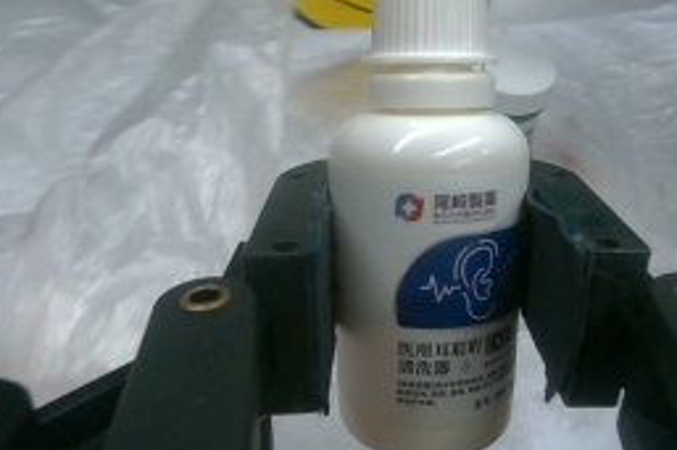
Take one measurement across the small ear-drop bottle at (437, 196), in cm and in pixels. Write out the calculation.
Real size ≈ 3.3 cm
Edges: (333, 196), (522, 196)
Apparent size = 522 - 333 = 189 px
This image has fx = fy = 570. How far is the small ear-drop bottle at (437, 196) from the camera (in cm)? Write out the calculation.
Depth = focal length × real size / apparent size = 570 × 3.3 / 189 = 10.0 cm
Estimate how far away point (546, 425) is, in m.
0.212
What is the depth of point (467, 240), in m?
0.095
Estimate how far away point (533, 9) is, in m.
0.389
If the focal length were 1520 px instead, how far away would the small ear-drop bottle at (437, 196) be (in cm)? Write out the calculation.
Depth = focal length × real size / apparent size = 1520 × 3.3 / 189 = 26.5 cm
